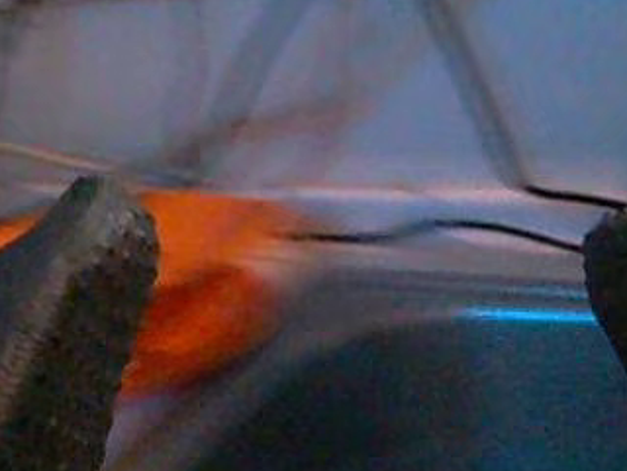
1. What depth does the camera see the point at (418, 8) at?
49.8 centimetres.
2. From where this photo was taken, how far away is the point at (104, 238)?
8.3 centimetres.
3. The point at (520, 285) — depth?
48.1 centimetres.
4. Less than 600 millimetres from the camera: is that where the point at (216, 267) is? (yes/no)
Yes.
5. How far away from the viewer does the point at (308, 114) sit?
56.3 centimetres.
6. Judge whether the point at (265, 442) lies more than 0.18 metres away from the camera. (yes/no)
Yes.
